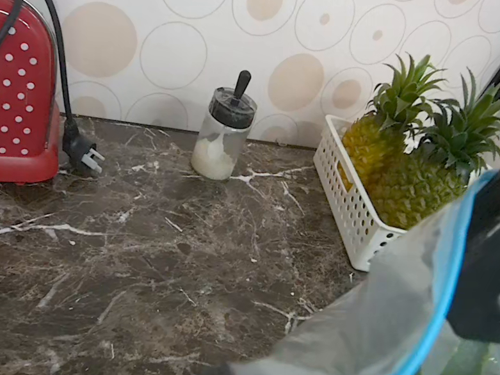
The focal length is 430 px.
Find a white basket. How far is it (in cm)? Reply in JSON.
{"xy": [367, 235], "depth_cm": 54.2}
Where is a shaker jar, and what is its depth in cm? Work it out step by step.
Pixel: (230, 110)
Edges: (207, 177), (246, 70)
Size in the image = √((246 - 207)² + (177 - 70)²) = 114 px
True size ≈ 15.1 cm
Distance = focal length · true size / size in the image = 430 · 15.1 / 114 = 57.0 cm
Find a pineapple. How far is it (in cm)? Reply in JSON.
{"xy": [422, 180], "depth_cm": 54.8}
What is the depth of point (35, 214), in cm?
45.6
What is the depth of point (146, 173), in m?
0.570
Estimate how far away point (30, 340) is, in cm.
35.4
